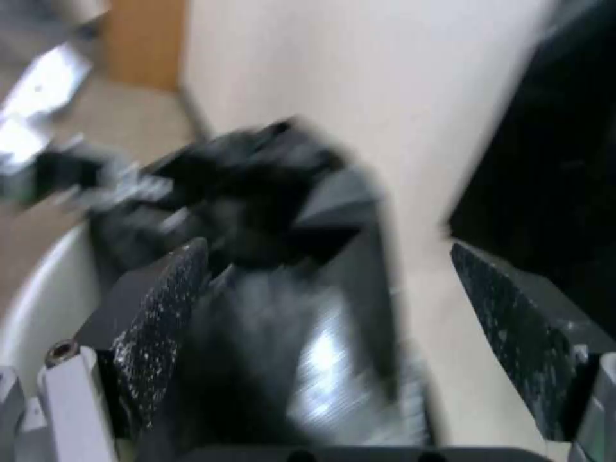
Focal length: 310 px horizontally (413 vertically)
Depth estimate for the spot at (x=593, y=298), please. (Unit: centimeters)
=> Around 33.4 centimeters.
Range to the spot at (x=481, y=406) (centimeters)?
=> 46.7 centimeters.
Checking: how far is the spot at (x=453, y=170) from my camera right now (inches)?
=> Estimated at 19.1 inches.
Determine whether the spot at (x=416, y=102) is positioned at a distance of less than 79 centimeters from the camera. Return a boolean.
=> True
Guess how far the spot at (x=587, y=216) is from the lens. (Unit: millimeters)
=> I'd say 341 millimeters.
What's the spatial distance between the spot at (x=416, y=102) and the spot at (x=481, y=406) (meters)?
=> Close to 0.378 meters.
